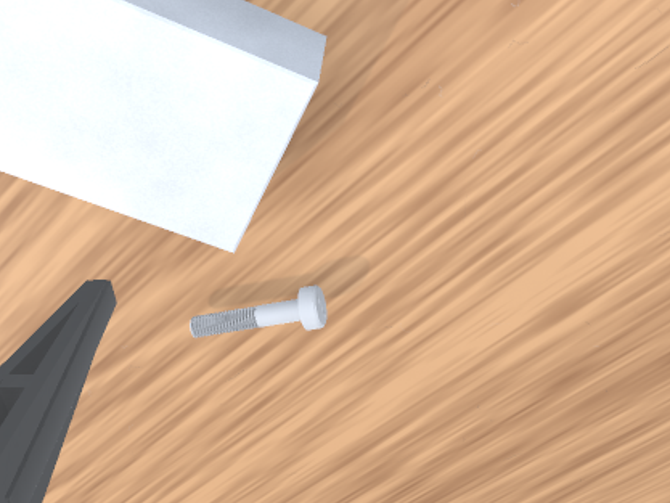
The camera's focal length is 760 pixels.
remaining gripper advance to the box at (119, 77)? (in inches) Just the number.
3.8

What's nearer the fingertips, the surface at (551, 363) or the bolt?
bolt

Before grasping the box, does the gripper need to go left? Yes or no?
yes

